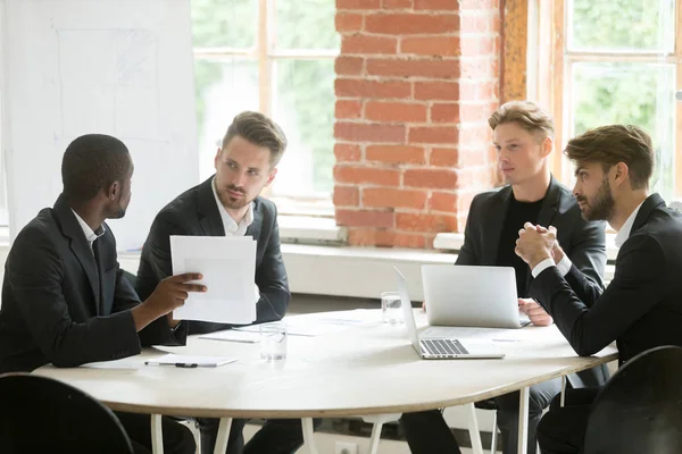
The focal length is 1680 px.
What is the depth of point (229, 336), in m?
5.269
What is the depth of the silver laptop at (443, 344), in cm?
488.6
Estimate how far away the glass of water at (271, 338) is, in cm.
471.9
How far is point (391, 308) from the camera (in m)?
5.640
